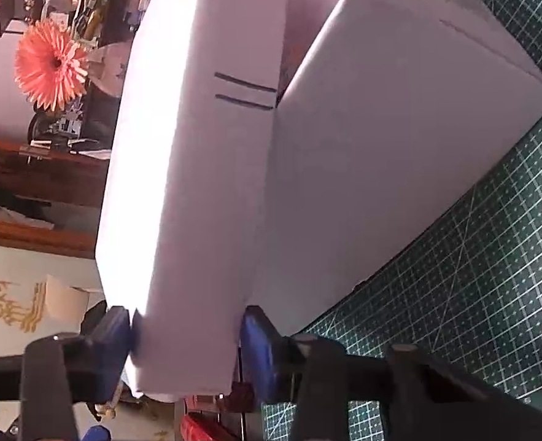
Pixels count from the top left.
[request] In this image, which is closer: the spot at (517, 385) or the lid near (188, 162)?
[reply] The lid near (188, 162)
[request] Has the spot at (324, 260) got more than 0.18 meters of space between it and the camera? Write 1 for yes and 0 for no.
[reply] 1
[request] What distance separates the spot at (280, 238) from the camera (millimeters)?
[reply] 218 millimeters
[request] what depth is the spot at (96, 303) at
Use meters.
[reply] 1.661 meters
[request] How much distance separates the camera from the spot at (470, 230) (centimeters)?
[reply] 20.8 centimeters
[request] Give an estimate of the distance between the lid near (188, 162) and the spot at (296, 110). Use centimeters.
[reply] 5.2 centimeters
